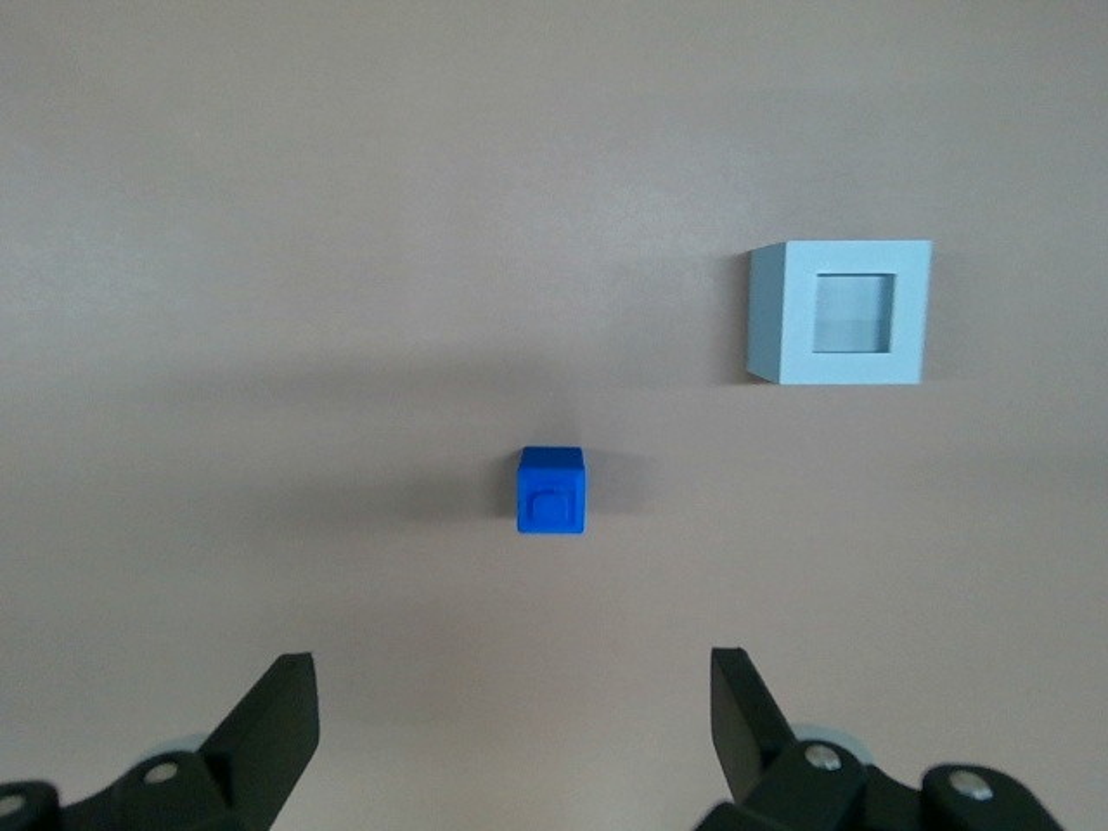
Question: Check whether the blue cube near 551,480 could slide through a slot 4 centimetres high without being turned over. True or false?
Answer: False.

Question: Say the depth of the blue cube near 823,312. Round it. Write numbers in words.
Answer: Forty-two centimetres.

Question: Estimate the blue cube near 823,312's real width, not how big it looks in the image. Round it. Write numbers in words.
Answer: Eleven centimetres.

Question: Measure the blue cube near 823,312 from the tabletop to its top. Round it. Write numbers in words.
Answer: Eight centimetres.

